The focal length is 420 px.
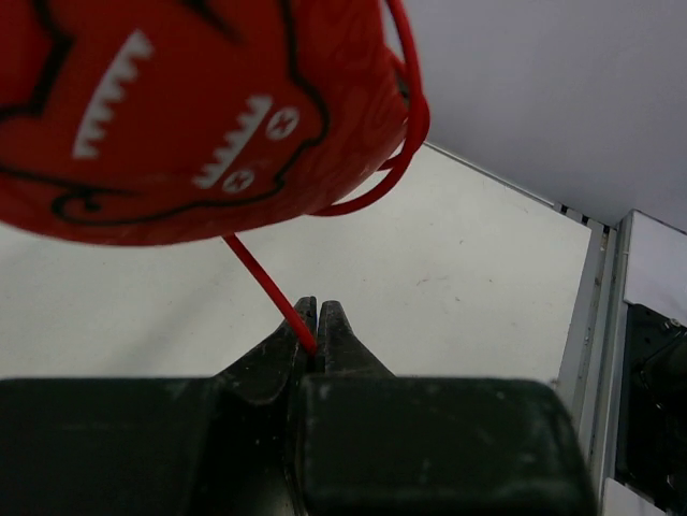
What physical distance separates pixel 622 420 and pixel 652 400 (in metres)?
0.039

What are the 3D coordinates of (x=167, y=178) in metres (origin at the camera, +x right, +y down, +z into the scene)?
(-0.030, -0.015, 0.074)

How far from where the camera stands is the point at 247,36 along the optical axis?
6.1 centimetres

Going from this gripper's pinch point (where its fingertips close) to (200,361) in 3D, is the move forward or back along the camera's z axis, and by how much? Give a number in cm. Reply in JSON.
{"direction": "forward", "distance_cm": 15.8}

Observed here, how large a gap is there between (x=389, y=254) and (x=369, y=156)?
321 mm

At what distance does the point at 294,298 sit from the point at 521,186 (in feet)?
1.346

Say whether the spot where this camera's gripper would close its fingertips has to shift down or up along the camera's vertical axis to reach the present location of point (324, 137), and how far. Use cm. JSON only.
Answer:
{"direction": "up", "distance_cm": 4.3}

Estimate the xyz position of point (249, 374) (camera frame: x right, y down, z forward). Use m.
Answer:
(-0.017, 0.022, 0.082)

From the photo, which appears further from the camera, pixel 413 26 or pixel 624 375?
pixel 413 26

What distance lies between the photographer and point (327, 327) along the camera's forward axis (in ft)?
0.367

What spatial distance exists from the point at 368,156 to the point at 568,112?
539 millimetres

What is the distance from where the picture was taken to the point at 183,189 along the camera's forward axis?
78mm

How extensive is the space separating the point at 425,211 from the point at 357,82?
0.414 m

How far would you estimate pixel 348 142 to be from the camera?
0.310 feet

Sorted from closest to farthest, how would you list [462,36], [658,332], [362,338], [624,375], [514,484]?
[514,484] → [362,338] → [624,375] → [658,332] → [462,36]

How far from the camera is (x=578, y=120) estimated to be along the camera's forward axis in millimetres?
531

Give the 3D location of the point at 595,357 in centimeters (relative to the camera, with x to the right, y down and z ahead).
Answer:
(25.1, 9.2, 40.3)

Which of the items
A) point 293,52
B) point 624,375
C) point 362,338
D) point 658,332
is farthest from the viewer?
point 658,332

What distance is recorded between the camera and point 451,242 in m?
0.453

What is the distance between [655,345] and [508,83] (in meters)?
0.355

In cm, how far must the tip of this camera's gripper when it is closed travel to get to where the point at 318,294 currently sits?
22.1

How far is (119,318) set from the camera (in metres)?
0.316

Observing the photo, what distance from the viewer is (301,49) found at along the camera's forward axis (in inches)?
2.65

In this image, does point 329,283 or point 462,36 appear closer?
point 329,283

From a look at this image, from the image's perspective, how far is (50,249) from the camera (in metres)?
0.344

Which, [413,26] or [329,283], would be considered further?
[413,26]

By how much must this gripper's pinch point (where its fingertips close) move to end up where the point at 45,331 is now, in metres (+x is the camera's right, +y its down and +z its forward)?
(-0.201, 0.033, 0.148)
